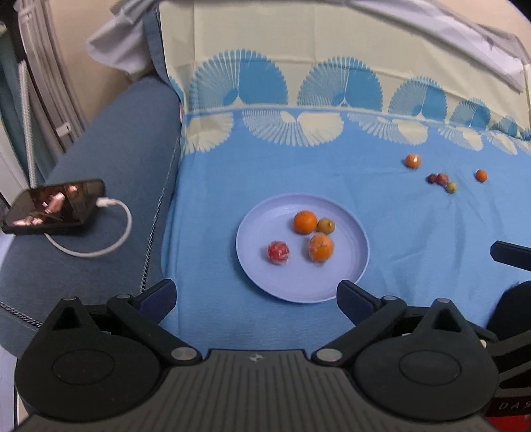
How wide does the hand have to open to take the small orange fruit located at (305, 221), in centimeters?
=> 3.8 centimeters
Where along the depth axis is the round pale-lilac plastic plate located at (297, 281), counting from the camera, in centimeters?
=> 34.0 centimeters
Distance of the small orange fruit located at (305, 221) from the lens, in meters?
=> 0.384 meters
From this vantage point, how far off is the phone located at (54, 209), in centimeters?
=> 21.6 centimeters
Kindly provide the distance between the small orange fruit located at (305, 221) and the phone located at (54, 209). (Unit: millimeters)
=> 355 millimeters
